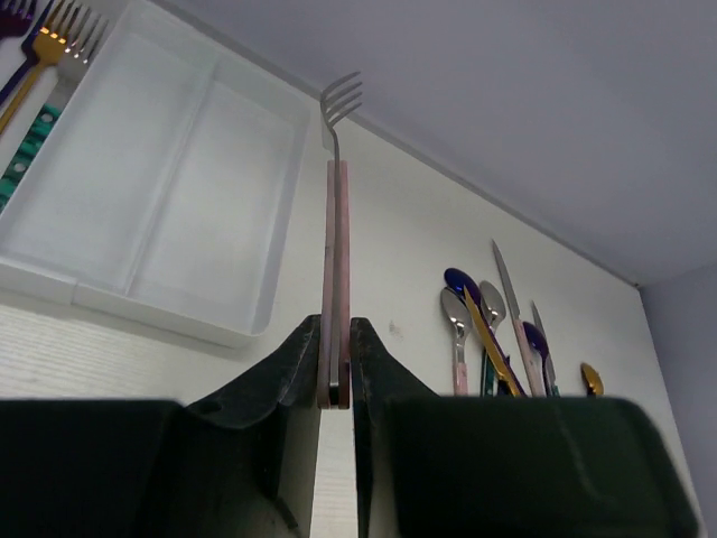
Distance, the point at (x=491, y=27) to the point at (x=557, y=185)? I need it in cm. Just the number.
28.4
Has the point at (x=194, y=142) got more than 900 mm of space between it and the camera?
No.
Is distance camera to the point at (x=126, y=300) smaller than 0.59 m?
Yes.
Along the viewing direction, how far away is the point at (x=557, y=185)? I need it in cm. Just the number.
65.3
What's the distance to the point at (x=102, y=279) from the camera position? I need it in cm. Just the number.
30.7
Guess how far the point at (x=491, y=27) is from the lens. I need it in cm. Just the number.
45.5
